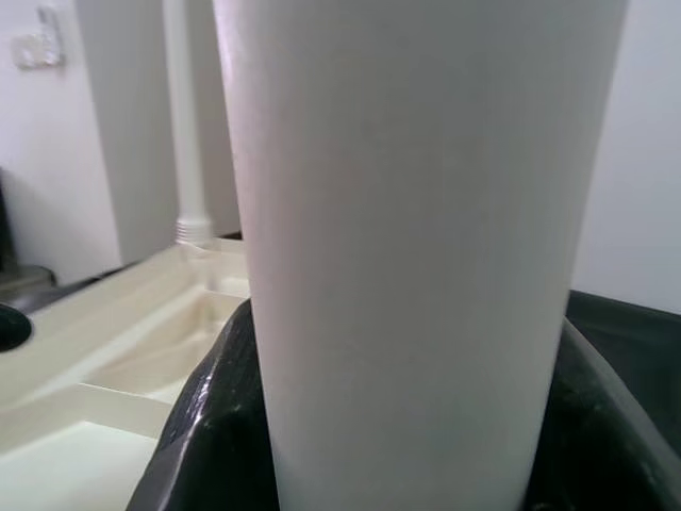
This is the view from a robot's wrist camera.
How far away from the viewer does the leg at pixel (x=414, y=213) sit? Reply in plain English. Answer: Looking through the camera, the leg at pixel (x=414, y=213) is about 4.8 cm away.
Of the point at (x=93, y=230) and the point at (x=602, y=361), is the latter farther from the camera? Answer yes or no. Answer: no
How far off is the point at (x=374, y=471) from whoever took this picture? Reply in plain English. Answer: In camera coordinates, the point at (x=374, y=471) has a depth of 5.5 cm.
How do the point at (x=529, y=145) and the point at (x=109, y=188) compare, which is closer to the camera? Reply in plain English. Answer: From the camera's viewpoint, the closer of the point at (x=529, y=145) and the point at (x=109, y=188) is the point at (x=529, y=145).
